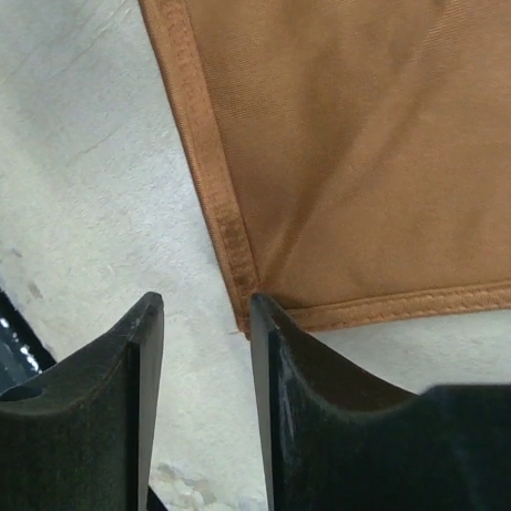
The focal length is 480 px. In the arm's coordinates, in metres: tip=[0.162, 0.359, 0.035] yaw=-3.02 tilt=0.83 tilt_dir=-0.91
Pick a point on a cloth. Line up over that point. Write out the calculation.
Cloth: pixel (425, 120)
Spot straight below the gripper: (233, 287)
Error right in the image: about 0.057 m
Error up in the image: about 0.053 m
Image right, in the arm's axes = (cos(yaw), sin(yaw)) = (cos(-3.02), sin(-3.02)) = (-0.993, -0.121)
Image up, in the arm's axes = (-sin(yaw), cos(yaw)) = (0.121, -0.993)
Move = error right * image right + error up * image up = 0.057 * (-0.993, -0.121) + 0.053 * (0.121, -0.993) = (-0.050, -0.060) m
Target = tip + move = (0.162, 0.359) + (-0.050, -0.060) = (0.112, 0.299) m
Distance to move = sqrt((-0.050)^2 + (-0.060)^2) = 0.078 m
Lined up to begin with (within 0.02 m)? 0.078 >= 0.02, so no
